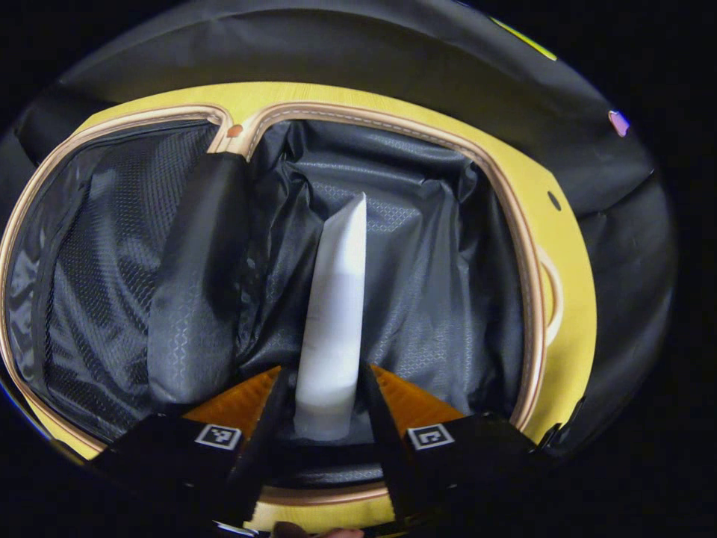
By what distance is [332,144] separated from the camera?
172 mm

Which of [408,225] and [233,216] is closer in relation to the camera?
[233,216]

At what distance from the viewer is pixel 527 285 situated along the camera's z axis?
0.479ft

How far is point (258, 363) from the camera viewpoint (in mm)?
126

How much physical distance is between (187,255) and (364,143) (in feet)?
0.543

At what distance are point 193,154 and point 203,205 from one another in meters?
0.067

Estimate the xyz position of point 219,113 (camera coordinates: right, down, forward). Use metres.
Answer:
(-0.093, -0.127, 0.110)

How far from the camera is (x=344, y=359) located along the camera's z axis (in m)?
0.121

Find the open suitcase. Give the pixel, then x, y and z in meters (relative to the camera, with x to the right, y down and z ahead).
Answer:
(376,246), at (0.015, -0.019, 0.184)

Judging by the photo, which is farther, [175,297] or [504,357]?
[504,357]

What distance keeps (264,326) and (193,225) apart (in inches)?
3.19

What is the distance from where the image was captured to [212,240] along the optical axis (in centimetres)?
8.8

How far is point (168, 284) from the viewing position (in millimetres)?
76

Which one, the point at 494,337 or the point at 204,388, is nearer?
the point at 204,388

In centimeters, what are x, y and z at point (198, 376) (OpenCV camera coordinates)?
(-6.8, 5.4, 7.6)

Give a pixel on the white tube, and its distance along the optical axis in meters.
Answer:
(335,320), 0.127 meters

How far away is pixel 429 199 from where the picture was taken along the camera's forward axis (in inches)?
8.48

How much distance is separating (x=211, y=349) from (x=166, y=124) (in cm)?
18.8

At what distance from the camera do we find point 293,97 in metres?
0.222
